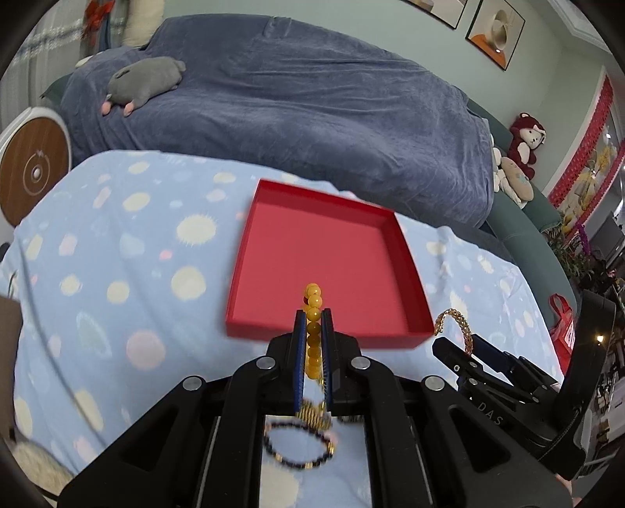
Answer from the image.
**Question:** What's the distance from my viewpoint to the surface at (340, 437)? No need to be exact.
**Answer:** Around 194 mm

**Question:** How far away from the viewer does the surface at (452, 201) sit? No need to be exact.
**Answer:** Around 1029 mm

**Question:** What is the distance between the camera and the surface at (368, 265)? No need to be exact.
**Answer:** Around 369 mm

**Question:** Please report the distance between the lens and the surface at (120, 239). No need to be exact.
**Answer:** Around 260 mm

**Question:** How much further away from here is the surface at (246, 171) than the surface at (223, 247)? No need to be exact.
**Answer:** Around 138 mm

